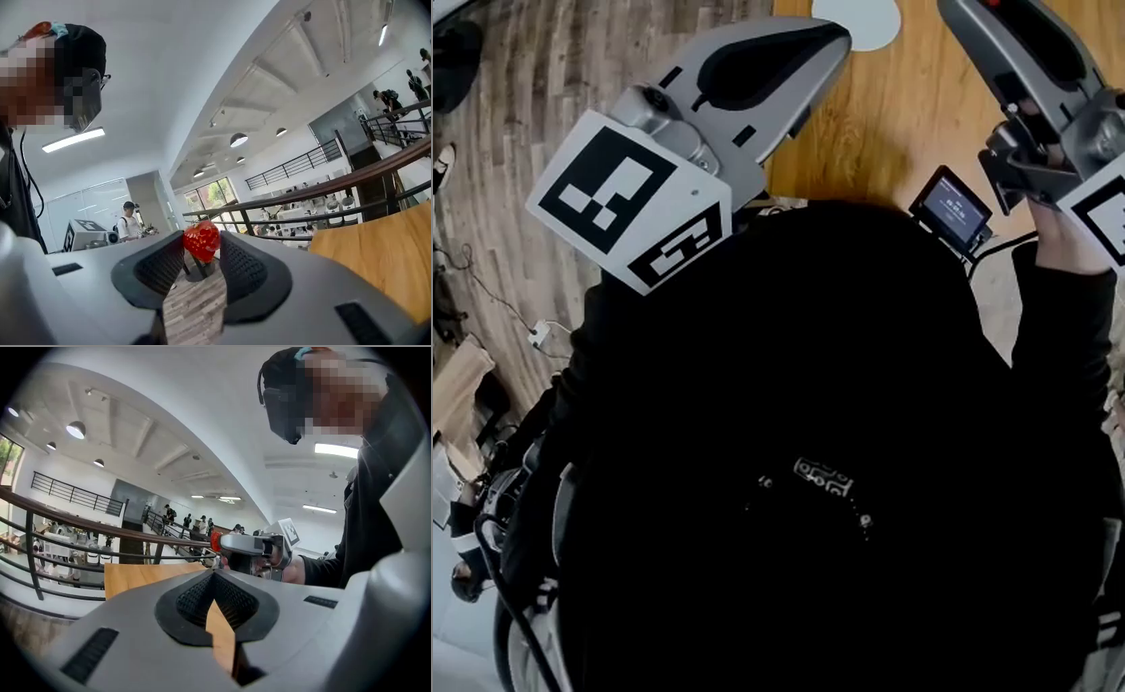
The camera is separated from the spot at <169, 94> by 1.30 metres.
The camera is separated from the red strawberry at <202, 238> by 0.09 metres.
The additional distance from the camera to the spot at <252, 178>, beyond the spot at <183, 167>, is 1.06 metres.
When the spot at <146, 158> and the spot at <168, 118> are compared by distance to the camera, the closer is the spot at <168, 118>.
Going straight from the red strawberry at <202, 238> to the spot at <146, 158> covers 2.35 metres.
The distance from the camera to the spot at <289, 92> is 2.81 metres.
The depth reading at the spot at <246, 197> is 5.28 metres.
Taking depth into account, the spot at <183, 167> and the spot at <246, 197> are 2.99 metres apart.
